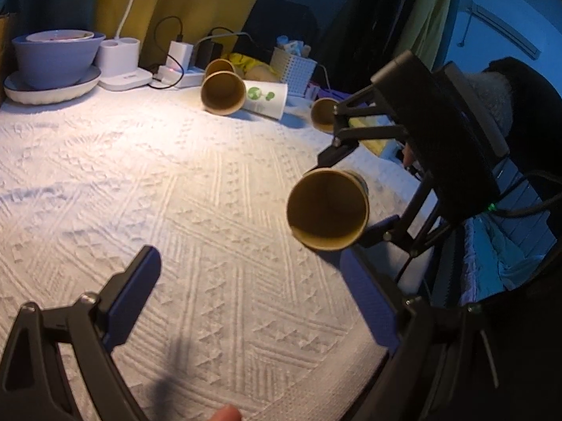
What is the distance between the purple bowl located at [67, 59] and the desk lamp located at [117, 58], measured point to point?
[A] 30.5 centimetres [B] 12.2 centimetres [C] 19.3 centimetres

B

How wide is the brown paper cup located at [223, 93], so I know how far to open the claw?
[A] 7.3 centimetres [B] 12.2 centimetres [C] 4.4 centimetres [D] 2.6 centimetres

A

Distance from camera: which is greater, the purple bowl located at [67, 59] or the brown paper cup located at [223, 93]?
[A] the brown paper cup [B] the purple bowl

A

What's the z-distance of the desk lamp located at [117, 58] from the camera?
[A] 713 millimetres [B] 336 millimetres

B

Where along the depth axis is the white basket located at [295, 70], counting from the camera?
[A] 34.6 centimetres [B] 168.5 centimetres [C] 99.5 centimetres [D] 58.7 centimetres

D

